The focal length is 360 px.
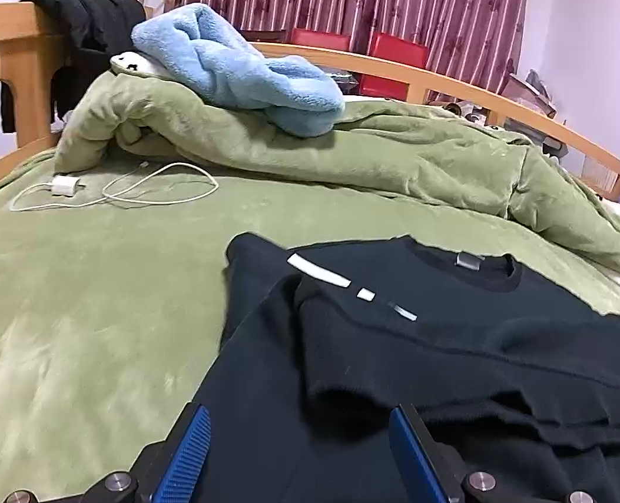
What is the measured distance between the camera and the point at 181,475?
0.08 m

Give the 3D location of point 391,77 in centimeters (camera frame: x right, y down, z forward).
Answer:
(24.2, -53.0, 98.2)

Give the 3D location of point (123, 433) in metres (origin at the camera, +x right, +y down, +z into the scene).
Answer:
(-0.119, 0.110, 0.185)

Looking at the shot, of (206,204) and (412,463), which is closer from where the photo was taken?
(412,463)

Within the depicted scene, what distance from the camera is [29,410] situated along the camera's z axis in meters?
0.18

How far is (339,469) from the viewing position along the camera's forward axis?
5.90 inches

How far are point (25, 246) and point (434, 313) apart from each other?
48.7 centimetres

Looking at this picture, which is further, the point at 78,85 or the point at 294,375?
the point at 78,85

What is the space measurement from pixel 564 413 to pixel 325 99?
0.55 m

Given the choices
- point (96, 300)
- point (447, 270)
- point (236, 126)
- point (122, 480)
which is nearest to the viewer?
point (122, 480)

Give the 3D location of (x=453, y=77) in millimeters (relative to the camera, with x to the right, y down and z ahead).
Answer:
(977, -1247, 2171)

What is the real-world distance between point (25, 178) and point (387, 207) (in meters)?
0.68

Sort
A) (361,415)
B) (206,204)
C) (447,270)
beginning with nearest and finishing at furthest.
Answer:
(361,415) < (447,270) < (206,204)

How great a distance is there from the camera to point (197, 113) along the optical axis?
565 millimetres

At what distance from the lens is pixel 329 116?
61.1 cm

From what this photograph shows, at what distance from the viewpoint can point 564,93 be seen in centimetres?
177.0

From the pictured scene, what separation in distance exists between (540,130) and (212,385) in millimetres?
1279

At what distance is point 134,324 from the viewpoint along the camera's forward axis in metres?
0.27

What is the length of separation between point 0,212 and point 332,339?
1.897 feet

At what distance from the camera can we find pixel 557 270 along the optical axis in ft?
1.73

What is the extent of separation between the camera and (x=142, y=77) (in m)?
0.61

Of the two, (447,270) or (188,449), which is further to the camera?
(447,270)

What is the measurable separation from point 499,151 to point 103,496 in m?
0.83
